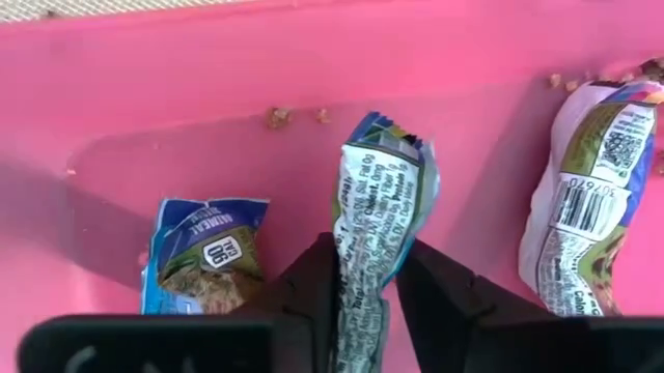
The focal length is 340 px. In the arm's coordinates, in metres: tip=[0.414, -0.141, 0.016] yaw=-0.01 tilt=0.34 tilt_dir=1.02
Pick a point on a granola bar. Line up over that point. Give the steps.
Granola bar: pixel (376, 228)
Spot straight below the gripper: (365, 245)
Offset right in the picture ≈ -0.005 m (as if seen from straight overhead; perspective puts the point's pixel right of the landing spot)
Offset up in the picture ≈ 0.011 m
Picture right, in the arm's axes = (cos(yaw), sin(yaw)) = (cos(-0.01), sin(-0.01)) = (1.000, -0.010)
Picture up, in the arm's axes = (-sin(yaw), cos(yaw)) = (0.010, 1.000)
Move = offset right * picture right + offset up * picture up = -0.005 * (1.000, -0.010) + 0.011 * (0.010, 1.000) = (-0.005, 0.011) m
Target = tip + move = (0.414, -0.141) + (-0.005, 0.011) = (0.409, -0.130) m
Distance to move = sqrt((-0.005)^2 + 0.011^2) = 0.012 m
Already lined up (within 0.02 m)? 0.012 < 0.02, so yes
